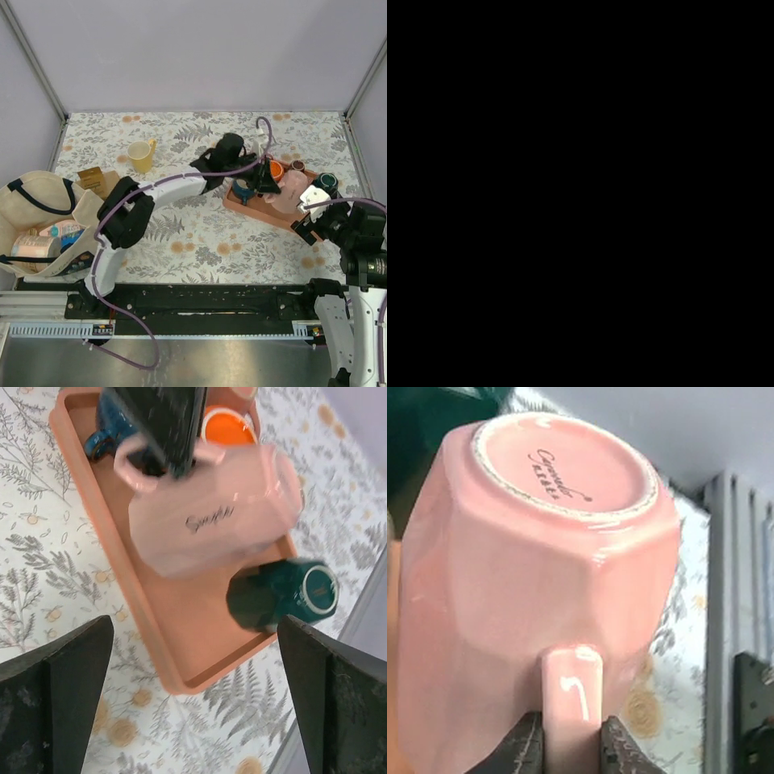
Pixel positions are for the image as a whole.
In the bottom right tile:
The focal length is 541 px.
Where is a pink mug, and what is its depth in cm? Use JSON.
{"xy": [534, 556], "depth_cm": 11.3}
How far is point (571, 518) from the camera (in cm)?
11.2
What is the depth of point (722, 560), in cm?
52.1
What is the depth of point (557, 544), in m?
0.111
